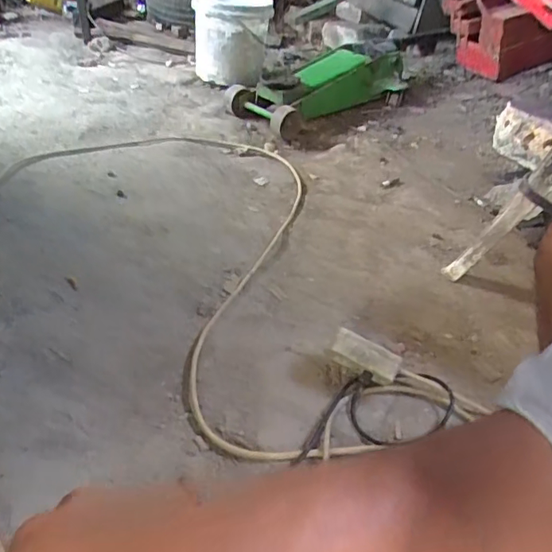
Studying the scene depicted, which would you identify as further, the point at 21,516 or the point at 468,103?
the point at 468,103

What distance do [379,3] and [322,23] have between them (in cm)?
26.2

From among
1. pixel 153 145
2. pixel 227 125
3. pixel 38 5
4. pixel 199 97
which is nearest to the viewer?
pixel 153 145

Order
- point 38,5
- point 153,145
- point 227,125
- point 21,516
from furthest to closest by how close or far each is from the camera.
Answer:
1. point 38,5
2. point 227,125
3. point 153,145
4. point 21,516

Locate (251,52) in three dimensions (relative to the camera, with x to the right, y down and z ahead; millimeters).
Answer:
(-80, -739, 1767)

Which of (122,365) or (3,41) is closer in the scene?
(122,365)

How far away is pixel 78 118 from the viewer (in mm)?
1470

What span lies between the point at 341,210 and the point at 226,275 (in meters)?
0.375

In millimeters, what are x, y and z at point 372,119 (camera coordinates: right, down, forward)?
(288, -465, 1593)

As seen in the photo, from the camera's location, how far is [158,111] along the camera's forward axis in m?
1.554

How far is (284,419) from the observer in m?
0.761

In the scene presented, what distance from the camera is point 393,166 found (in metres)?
1.426

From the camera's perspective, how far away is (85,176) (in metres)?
1.198

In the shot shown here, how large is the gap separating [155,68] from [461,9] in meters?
1.031

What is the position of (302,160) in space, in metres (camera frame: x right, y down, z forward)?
(0.071, -0.310, 1.433)

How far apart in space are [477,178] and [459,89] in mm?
471

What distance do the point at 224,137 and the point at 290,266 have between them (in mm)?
571

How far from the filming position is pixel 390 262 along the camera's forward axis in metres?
1.105

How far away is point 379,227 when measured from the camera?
3.961ft

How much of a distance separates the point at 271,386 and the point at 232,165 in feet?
2.318

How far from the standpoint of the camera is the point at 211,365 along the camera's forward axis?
82.7 centimetres

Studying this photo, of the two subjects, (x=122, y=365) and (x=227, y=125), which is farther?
(x=227, y=125)

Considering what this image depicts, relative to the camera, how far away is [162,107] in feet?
5.175
